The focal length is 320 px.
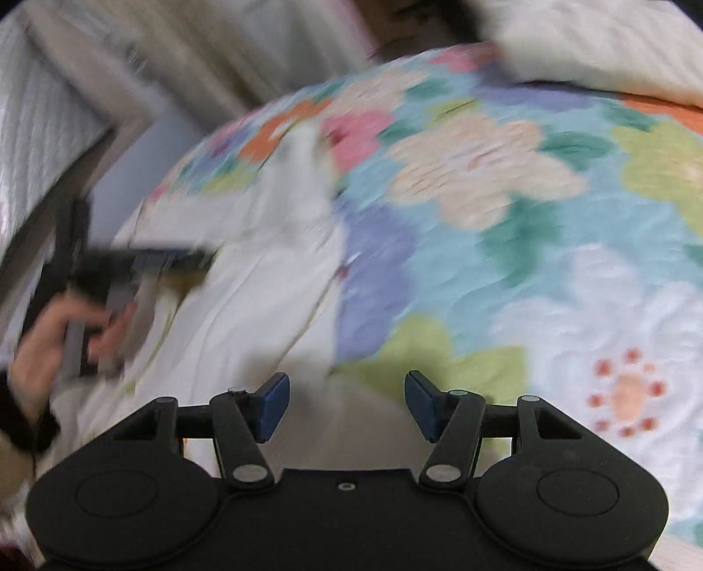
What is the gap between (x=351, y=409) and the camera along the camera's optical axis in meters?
0.159

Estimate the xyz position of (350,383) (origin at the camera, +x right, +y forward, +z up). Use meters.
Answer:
(0.002, 0.167, -0.040)

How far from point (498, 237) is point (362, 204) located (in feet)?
0.371

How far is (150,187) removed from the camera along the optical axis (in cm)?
102.4

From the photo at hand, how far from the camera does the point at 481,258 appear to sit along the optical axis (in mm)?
173

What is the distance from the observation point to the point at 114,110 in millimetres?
828

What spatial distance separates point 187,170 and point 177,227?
0.935 ft

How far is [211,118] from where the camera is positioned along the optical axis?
0.949 metres

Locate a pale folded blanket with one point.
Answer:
(593,48)

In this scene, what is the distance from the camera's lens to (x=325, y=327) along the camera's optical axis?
7.67 inches

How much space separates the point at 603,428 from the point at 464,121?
10.64 inches

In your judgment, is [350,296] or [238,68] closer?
[350,296]

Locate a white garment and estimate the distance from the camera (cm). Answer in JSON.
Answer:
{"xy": [246, 308], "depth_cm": 23.9}

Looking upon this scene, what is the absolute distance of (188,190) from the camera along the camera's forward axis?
1.719 feet

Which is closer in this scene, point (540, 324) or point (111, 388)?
point (540, 324)

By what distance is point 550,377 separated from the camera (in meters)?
0.122

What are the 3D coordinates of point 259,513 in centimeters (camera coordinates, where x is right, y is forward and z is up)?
(-1.5, 4.6, -3.5)

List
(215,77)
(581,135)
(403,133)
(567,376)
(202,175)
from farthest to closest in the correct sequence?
(215,77), (202,175), (403,133), (581,135), (567,376)

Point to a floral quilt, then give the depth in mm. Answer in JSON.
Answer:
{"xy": [505, 229], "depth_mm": 175}

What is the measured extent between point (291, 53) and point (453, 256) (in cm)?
125.6
